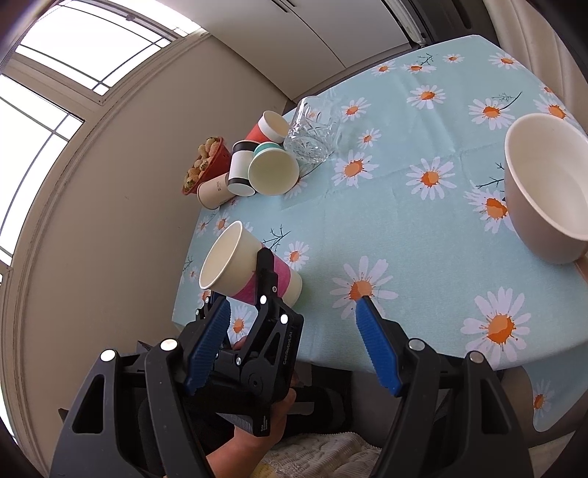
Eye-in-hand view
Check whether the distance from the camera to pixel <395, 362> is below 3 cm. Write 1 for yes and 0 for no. 0
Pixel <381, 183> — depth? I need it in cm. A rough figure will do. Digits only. 23
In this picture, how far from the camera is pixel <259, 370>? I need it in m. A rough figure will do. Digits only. 0.16
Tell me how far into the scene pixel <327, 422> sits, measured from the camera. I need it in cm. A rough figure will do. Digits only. 44
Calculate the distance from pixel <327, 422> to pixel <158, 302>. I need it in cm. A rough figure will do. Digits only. 68
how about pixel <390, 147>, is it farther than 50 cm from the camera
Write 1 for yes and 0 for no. 0
